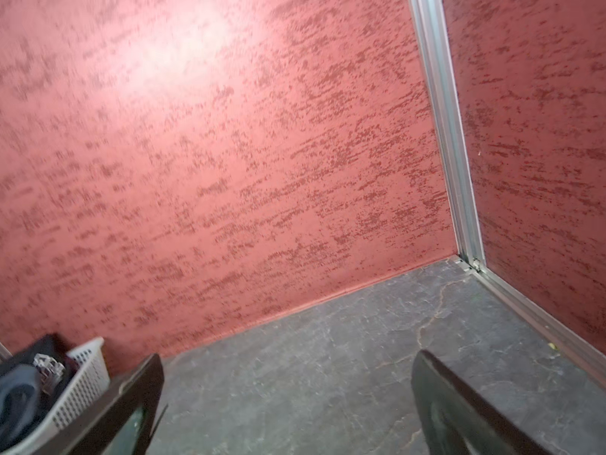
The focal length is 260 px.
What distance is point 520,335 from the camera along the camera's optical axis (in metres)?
0.383

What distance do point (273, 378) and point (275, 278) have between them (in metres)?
0.196

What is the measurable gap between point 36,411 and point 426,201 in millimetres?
895

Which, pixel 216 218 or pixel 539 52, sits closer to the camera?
pixel 539 52

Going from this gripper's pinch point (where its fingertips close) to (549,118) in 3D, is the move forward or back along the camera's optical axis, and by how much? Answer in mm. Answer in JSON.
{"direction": "forward", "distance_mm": 227}

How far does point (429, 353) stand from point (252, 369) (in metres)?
0.488

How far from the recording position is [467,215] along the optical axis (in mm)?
542

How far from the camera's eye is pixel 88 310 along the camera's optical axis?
60.8 centimetres

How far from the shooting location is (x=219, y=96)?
461mm

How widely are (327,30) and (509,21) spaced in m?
0.256

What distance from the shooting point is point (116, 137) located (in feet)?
1.538

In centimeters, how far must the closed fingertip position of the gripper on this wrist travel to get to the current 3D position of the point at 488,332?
42.9

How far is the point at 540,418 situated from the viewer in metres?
0.303

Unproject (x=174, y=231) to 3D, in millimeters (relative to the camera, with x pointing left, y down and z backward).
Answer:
(287, 9, -545)

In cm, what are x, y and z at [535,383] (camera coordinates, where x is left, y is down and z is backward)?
(-27.6, 17.4, -33.0)

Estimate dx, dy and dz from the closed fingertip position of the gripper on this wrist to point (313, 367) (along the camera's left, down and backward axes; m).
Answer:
(-0.024, 0.183, -0.364)

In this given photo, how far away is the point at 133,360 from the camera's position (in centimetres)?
67.0

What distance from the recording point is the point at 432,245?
23.30 inches

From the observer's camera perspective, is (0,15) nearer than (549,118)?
No

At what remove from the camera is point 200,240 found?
0.556m

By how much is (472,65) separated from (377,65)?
5.73 inches

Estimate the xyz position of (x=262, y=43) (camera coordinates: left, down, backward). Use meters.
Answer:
(0.072, -0.304, -0.439)

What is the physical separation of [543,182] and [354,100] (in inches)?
11.95

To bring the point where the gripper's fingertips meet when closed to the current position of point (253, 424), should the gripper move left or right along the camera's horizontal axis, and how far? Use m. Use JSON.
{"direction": "left", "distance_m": 0.072}

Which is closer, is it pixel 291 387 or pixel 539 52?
pixel 539 52
